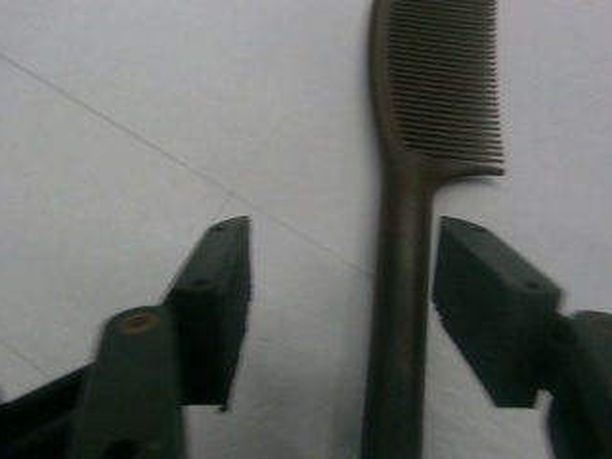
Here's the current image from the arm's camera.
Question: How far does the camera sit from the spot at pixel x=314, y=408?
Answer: 145 mm.

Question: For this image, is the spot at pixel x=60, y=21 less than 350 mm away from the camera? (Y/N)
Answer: Y.

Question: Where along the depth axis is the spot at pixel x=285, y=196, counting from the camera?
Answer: 161 mm.

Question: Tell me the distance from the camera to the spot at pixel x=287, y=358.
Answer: 149 mm.

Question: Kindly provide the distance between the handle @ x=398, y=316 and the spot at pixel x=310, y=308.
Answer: 37 mm.

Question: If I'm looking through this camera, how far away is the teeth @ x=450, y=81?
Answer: 163 mm.

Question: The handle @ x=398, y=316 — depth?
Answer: 127 mm.

